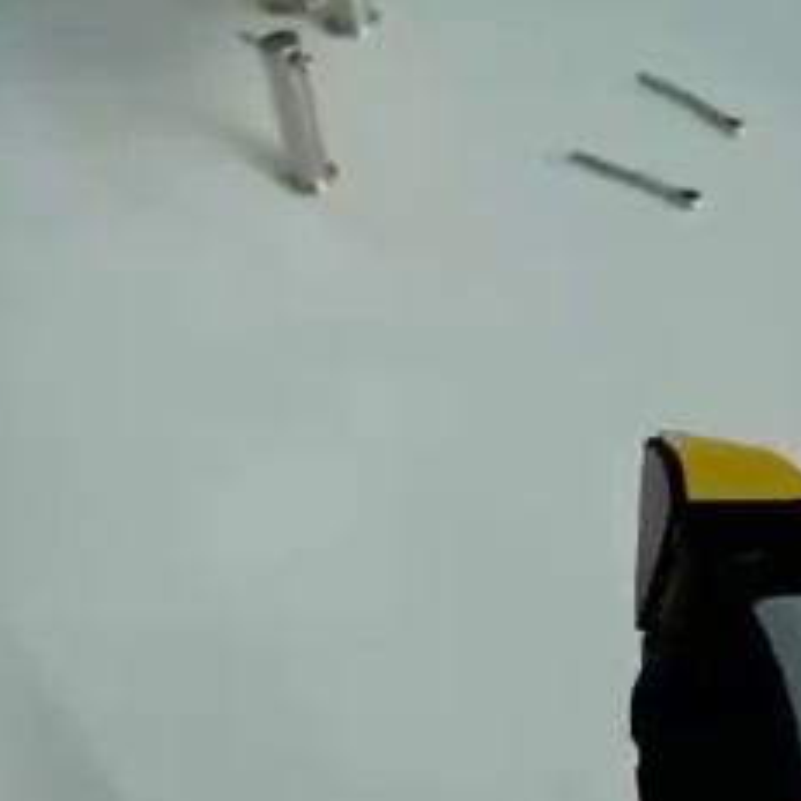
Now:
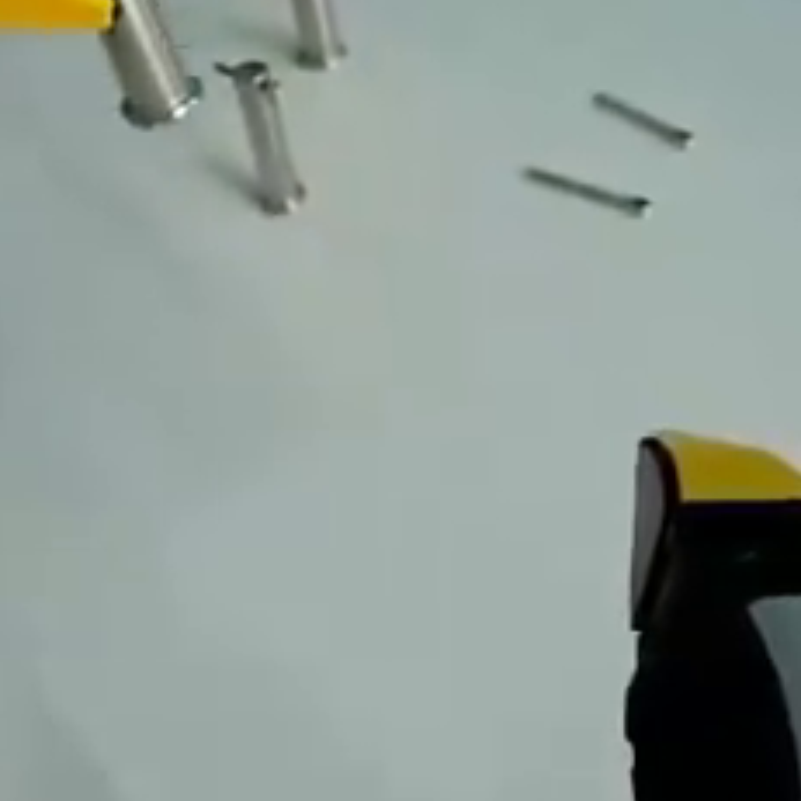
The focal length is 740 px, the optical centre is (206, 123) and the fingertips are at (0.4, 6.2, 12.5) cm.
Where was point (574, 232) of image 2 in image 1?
[613, 220]
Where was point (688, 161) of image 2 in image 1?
[737, 148]
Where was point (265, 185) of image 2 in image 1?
[293, 163]
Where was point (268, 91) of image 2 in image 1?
[298, 64]
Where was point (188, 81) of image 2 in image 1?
[213, 50]
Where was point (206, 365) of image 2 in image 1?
[227, 357]
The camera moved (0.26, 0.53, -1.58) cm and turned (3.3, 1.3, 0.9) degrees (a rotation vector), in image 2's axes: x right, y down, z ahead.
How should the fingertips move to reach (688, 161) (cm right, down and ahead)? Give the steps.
In image 1: (737, 148)
Lens distortion: too large to triangulate
Depth ≈ 24.9 cm
Right of the camera ≈ 19.1 cm
Down from the camera ≈ 1.5 cm
From the fingertips = (right, down, depth) - fingertips = (19.1, 1.5, 24.9) - (0.4, 6.2, 12.5) = (18.7, -4.7, 12.4) cm
Between the fingers? no
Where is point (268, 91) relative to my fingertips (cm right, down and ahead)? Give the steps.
In image 1: (298, 64)
Lens distortion: too large to triangulate
Depth ≈ 26.2 cm
Right of the camera = (x - centre x) * depth / focal length = (268 - 206) * 26.2 / 740 = 2.2 cm
Down from the camera = (y - centre y) * depth / focal length = (91 - 123) * 26.2 / 740 = -1.1 cm
From the fingertips = (right, down, depth) - fingertips = (2.2, -1.1, 26.2) - (0.4, 6.2, 12.5) = (1.8, -7.3, 13.7) cm
Between the fingers? no
